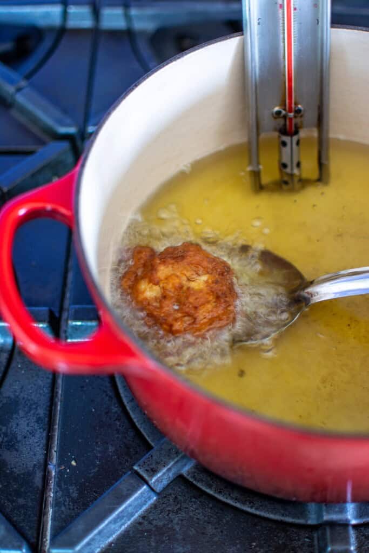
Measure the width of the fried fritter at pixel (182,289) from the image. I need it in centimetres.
6cm

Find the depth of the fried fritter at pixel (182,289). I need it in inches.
Roughly 19in.

